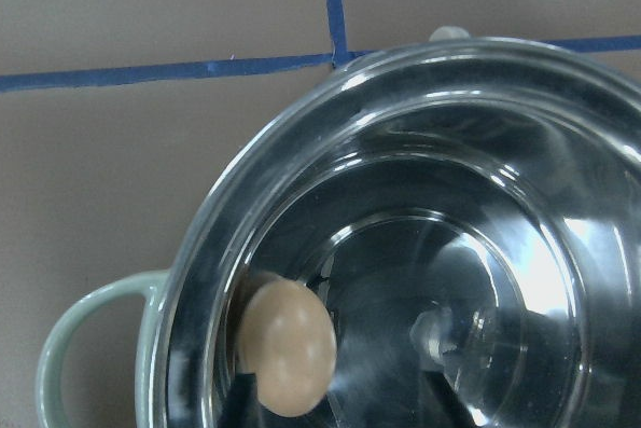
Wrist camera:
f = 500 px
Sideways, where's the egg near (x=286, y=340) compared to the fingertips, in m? 0.018m left.
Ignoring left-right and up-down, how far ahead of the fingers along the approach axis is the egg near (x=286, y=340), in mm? 52mm.
